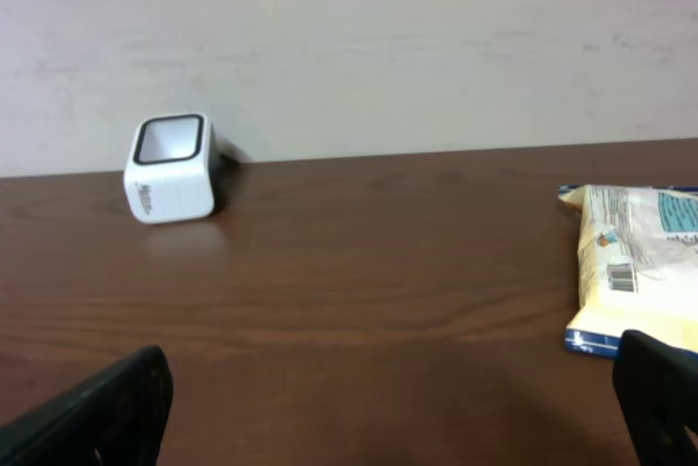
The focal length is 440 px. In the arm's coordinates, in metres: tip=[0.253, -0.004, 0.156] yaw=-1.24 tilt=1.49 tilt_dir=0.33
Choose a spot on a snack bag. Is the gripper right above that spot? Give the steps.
Snack bag: pixel (664, 287)
Spot straight below the gripper: below the picture
Offset right in the picture ≈ 0.185 m
Offset up in the picture ≈ 0.173 m
Picture right, in the arm's axes = (cos(yaw), sin(yaw)) = (cos(-1.24), sin(-1.24)) = (0.325, -0.946)
Picture up, in the arm's axes = (-sin(yaw), cos(yaw)) = (0.946, 0.325)
Move = offset right · picture right + offset up · picture up = 0.185 · (0.325, -0.946) + 0.173 · (0.946, 0.325) = (0.224, -0.119) m
New position = tip + move = (0.253, -0.004) + (0.224, -0.119) = (0.477, -0.123) m
Length of the move = √(0.224² + (-0.119)²) = 0.254 m
Lined up (within 0.02 m)? 0.254 ≥ 0.02, so no
